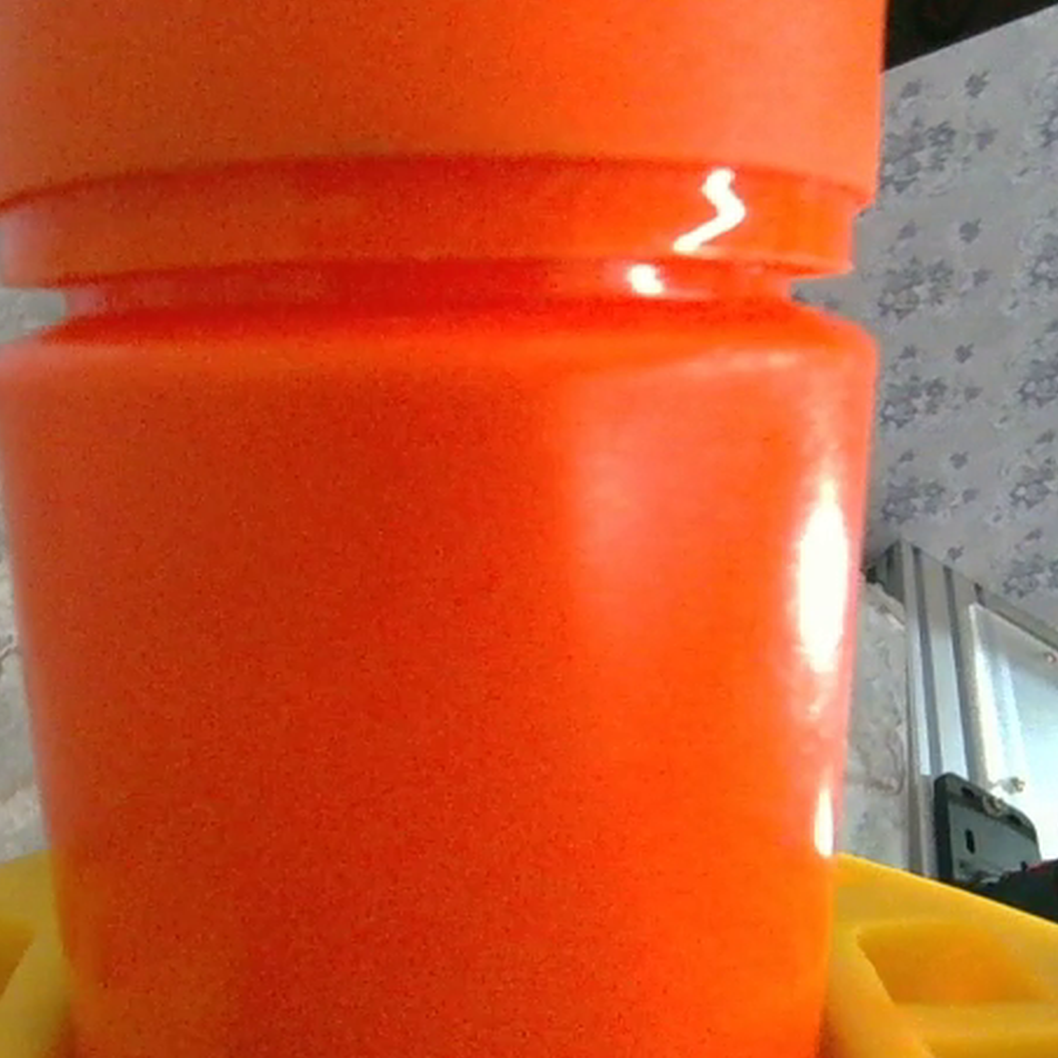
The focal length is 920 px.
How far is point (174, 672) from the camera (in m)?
0.05
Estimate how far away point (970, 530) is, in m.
0.70
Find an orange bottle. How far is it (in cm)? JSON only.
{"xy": [427, 675], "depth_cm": 4.7}
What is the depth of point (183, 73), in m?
0.04
